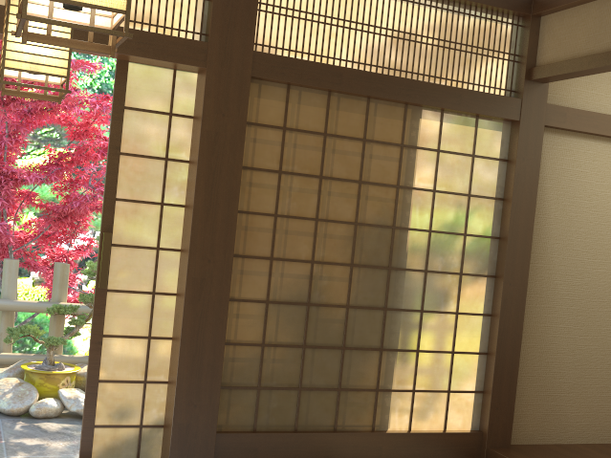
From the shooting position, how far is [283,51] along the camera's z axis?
15.9ft

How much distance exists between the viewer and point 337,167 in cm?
500

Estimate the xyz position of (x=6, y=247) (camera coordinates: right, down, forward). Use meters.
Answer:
(-2.61, 0.16, 7.43)

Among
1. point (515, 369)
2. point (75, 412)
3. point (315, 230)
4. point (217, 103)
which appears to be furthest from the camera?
point (75, 412)

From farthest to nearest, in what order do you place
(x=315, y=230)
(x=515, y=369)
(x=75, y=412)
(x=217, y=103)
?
(x=75, y=412) → (x=515, y=369) → (x=315, y=230) → (x=217, y=103)

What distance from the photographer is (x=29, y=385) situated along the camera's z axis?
242 inches

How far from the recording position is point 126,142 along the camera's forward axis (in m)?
4.65

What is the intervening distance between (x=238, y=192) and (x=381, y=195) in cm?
94

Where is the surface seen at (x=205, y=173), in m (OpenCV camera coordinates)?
(-0.54, -0.30, 4.61)

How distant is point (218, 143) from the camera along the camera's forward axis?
4.63 metres

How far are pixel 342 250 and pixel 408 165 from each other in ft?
2.20

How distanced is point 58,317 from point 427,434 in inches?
133

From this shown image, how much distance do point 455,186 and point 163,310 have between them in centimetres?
196

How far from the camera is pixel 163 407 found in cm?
479

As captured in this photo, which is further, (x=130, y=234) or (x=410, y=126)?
(x=410, y=126)

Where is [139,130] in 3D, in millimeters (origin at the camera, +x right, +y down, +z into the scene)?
(-911, -539, 4671)

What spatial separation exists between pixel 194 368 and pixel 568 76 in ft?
9.17

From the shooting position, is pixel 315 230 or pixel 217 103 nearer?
pixel 217 103

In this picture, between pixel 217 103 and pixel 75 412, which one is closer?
pixel 217 103

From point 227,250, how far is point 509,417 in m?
2.19

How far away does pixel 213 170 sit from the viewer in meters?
4.63

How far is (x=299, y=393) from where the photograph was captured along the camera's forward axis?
4.97 metres

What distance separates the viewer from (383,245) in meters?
5.13
